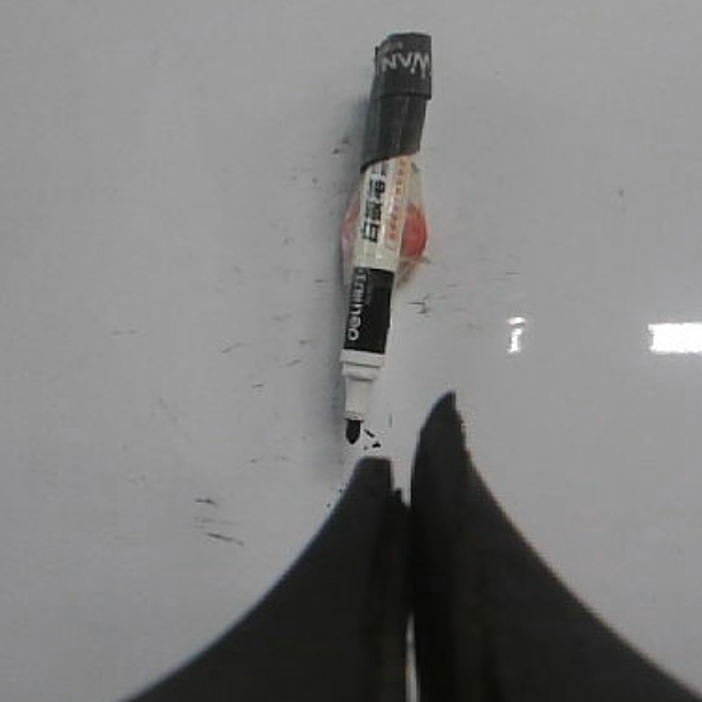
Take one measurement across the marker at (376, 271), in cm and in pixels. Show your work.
Real size ≈ 13.8 cm
Opposite edges: (354, 442), (408, 34)
Size in the image = √((408 − 354)² + (442 − 34)²) = 412 px
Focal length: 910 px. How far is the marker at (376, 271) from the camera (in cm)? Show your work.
Distance from the camera = focal length × real size / size in the image = 910 × 13.8 / 412 = 30.5 cm
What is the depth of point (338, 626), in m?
0.08
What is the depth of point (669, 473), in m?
0.31
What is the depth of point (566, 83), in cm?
34.0
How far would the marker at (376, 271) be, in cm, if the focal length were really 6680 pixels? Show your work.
Distance from the camera = focal length × real size / size in the image = 6680 × 13.8 / 412 = 223.7 cm
